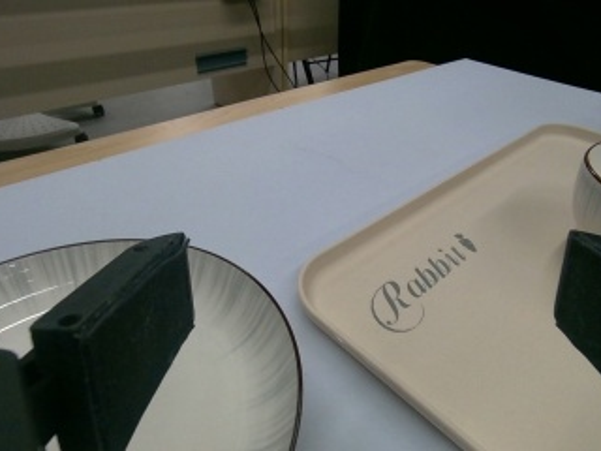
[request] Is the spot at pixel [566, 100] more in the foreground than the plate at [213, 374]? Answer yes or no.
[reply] No
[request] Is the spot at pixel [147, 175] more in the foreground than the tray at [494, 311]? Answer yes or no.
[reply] No
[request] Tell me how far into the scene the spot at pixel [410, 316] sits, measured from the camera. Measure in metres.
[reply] 0.218
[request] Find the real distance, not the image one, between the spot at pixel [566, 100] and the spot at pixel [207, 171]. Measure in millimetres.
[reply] 473
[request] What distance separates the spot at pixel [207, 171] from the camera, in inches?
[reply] 13.8
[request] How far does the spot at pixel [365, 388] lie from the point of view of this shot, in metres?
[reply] 0.186
